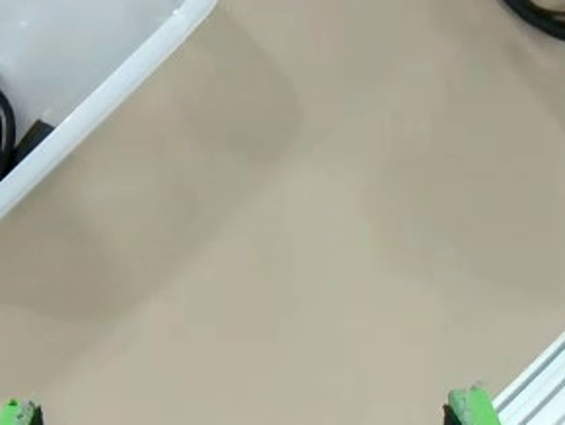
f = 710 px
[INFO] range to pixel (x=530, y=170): 52 centimeters
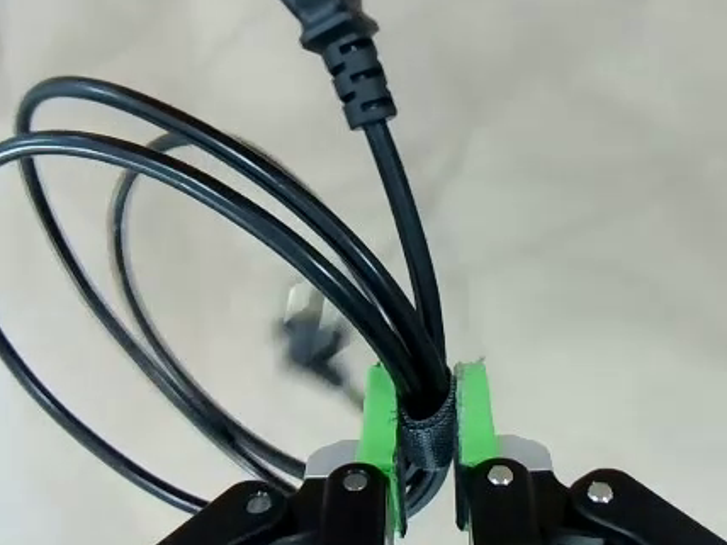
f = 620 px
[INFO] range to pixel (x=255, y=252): 31 centimeters
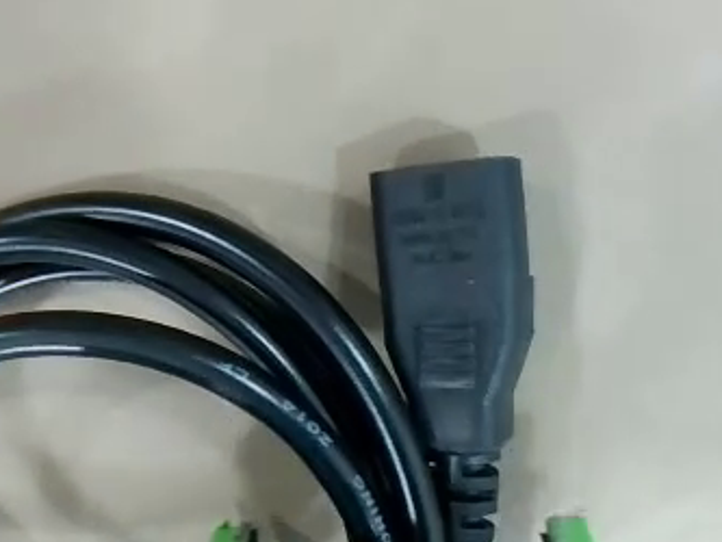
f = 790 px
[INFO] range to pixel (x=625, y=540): 16 centimeters
